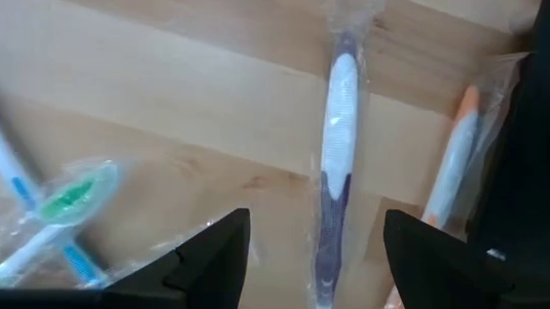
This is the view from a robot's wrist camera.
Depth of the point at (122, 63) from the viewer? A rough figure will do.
about 14 cm
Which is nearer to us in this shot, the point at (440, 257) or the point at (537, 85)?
the point at (440, 257)
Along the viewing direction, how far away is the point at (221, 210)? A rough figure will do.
about 15 cm
